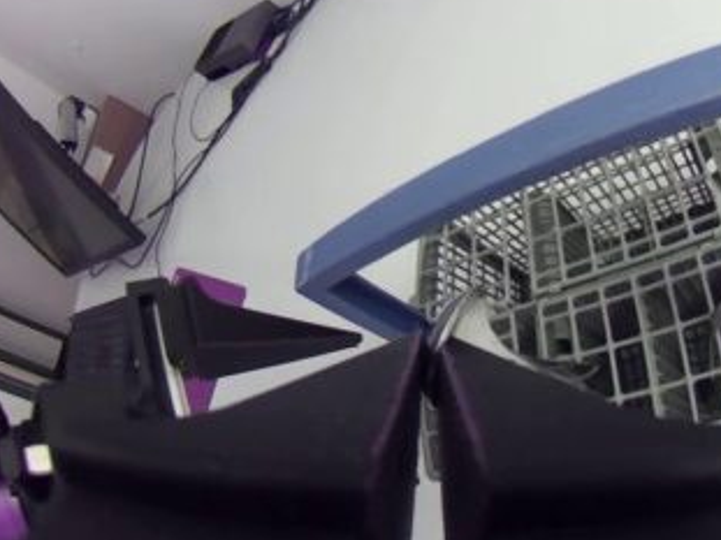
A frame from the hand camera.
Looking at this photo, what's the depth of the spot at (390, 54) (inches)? 24.2 in.
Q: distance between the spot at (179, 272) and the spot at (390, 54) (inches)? 18.7 in.
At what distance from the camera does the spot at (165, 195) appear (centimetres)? 102.5 cm.
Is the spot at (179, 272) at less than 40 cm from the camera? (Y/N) N.
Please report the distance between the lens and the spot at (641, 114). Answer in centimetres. 10.9 cm.
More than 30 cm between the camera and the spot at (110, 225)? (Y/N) Y.
